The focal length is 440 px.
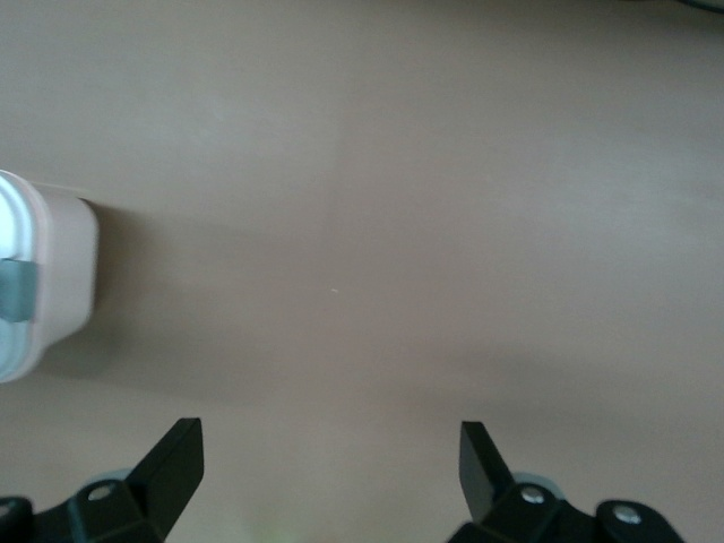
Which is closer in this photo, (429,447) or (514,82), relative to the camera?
(514,82)

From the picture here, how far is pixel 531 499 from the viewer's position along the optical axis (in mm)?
105

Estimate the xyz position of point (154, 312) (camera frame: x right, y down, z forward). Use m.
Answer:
(-0.296, 0.056, 0.613)

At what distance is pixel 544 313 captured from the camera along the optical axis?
0.61 metres

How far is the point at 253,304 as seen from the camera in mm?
612

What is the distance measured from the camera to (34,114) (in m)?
0.58

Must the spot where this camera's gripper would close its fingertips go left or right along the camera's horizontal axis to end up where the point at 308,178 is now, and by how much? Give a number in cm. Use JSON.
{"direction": "left", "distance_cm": 6.5}

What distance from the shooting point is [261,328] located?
61.6 cm

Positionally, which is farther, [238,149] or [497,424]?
[497,424]

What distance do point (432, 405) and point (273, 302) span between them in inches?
10.71

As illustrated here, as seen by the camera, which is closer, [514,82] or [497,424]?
[514,82]

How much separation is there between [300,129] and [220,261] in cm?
21.0

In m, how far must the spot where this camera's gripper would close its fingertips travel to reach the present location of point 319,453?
0.52

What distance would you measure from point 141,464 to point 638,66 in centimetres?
69.7

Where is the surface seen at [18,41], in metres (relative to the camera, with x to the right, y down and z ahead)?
(-0.449, -0.301, 0.565)

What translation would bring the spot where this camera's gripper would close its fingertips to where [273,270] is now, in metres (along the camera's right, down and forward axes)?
(-0.116, -0.063, 0.442)

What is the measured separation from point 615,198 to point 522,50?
0.23 m

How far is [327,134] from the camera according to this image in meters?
0.58

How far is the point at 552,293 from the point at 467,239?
0.470 feet

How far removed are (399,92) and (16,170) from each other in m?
0.53

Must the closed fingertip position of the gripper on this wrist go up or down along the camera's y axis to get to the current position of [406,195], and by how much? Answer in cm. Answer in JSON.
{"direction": "up", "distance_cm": 16.5}

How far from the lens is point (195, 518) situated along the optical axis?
25.79 inches

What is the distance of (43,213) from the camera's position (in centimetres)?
45.3

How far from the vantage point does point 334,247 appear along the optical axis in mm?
601

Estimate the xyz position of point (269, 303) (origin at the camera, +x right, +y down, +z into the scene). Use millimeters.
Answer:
(-133, 43, 612)
